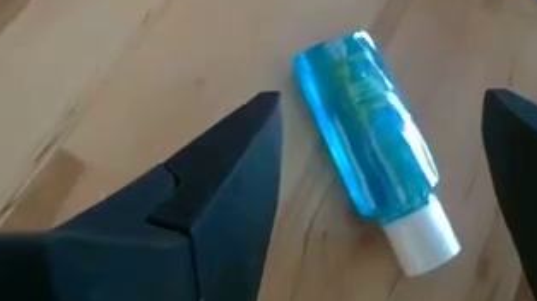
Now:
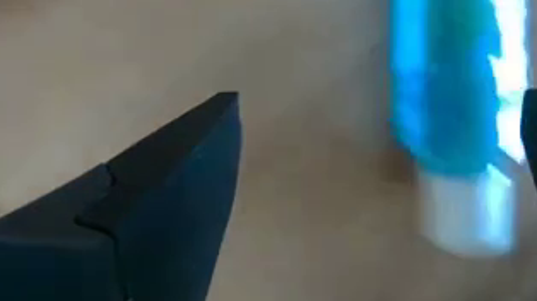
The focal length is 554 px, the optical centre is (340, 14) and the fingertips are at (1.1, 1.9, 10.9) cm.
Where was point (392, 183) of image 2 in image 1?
[369, 248]
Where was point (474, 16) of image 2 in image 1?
[368, 95]
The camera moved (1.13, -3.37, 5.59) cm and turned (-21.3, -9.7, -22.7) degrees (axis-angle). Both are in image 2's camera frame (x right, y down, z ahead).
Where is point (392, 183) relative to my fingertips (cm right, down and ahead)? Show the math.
In image 1: (369, 248)
Lens distortion: small
Without the rotation = (369, 248) rotated by (21.3, 9.7, 22.7) degrees = (409, 47)
Disparity in y = 47 - 183 = -136 px
Pixels from centre = 47 - 14 = 33 px
Depth = (focal length · move down - pixels from centre · move ahead) / disparity = (554 · (-3.37) - 33 · 5.59) / (-136) = (-1866.98 - 184.47) / (-136) = -2051.45 / (-136) = 15.1 cm
Right of the camera = (x - centre x) · depth / focal length = (392 - 340) · 15.1 / 554 = 1.4 cm
Down from the camera = (y - centre y) · depth / focal length = (183 - 14) · 15.1 / 554 = 4.6 cm
From the fingertips = (right, down, depth) - fingertips = (1.4, 4.6, 15.1) - (1.1, 1.9, 10.9) = (0.3, 2.7, 4.2) cm
Would the fingertips close on that exact spot? no
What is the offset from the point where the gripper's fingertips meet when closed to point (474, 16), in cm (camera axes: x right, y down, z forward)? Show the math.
In image 1: (368, 95)
Lens distortion: small
Without the rotation = (368, 95) rotated by (21.3, 9.7, 22.7) degrees = (470, -85)
Disparity in y = -85 - 16 = -101 px
Pixels from centre = -85 - 14 = -99 px
Depth = (focal length · move down - pixels from centre · move ahead) / disparity = (554 · (-3.37) - (-99) · 5.59) / (-101) = (-1866.98 - (-553.41)) / (-101) = -1313.57 / (-101) = 13.0 cm
Right of the camera = (x - centre x) · depth / focal length = (474 - 340) · 13.0 / 554 = 3.1 cm
Down from the camera = (y - centre y) · depth / focal length = (16 - 14) · 13.0 / 554 = 0.0 cm
From the fingertips = (right, down, depth) - fingertips = (3.1, 0.0, 13.0) - (1.1, 1.9, 10.9) = (2.0, -1.9, 2.1) cm
Would the fingertips close on that exact spot? no
